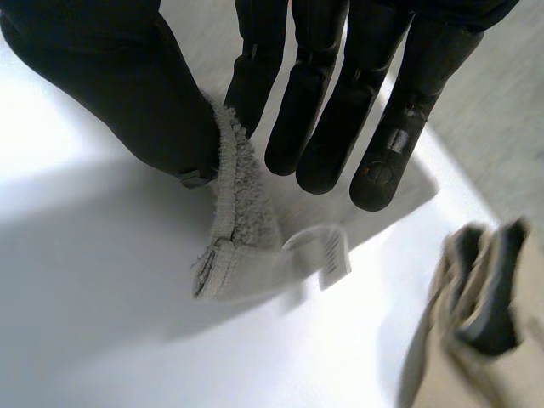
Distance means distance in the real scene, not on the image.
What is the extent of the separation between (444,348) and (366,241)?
0.09 metres

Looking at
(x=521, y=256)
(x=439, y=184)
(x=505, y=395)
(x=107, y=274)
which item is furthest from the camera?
(x=439, y=184)

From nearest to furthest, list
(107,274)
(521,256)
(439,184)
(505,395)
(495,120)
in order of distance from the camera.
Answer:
(107,274) → (505,395) → (521,256) → (439,184) → (495,120)

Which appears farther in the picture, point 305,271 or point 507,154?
point 507,154

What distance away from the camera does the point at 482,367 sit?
18.4 centimetres

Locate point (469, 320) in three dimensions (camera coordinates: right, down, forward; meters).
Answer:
(0.135, 0.081, 0.223)

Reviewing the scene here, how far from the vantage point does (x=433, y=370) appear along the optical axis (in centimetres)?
19.2

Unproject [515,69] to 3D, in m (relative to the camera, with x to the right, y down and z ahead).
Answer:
(0.372, -0.200, 0.501)

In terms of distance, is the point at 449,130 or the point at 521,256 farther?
the point at 449,130

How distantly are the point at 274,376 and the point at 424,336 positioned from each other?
0.14 meters

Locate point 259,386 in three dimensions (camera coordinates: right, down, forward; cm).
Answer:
(-0.4, 8.2, 14.7)

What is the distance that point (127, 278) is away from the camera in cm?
13.6

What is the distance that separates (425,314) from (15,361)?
25.8 cm

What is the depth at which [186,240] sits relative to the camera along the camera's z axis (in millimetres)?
161

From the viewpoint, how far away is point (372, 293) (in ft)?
0.76

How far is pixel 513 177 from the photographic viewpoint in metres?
0.54

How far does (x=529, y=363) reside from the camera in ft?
0.59

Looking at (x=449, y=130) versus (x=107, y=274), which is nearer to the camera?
(x=107, y=274)

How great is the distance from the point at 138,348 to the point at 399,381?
0.16 m

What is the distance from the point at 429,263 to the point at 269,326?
0.680 ft

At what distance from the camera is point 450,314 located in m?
0.25

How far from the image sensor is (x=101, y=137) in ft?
0.53

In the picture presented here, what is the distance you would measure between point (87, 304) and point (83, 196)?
46mm
